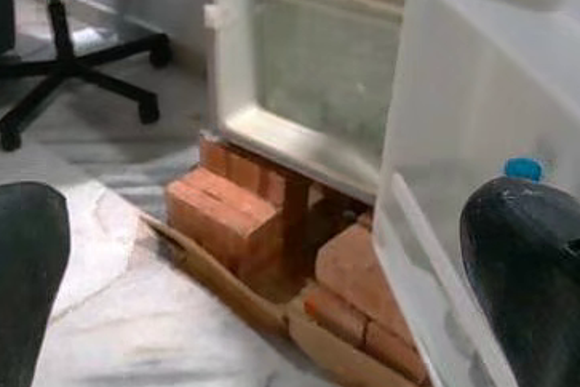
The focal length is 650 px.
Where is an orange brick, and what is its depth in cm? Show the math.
Location: (344, 320)
Edges: (305, 294), (365, 334)
Size in pixels = sqrt((365 - 305)**2 + (334 - 294)**2) = 72 px
Physical size ~ 10.7 cm
Depth = focal length * physical size / size in pixels = 650 * 10.7 / 72 = 96.6 cm
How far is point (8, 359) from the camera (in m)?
0.076
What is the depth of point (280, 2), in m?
1.018
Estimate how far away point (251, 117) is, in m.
1.127
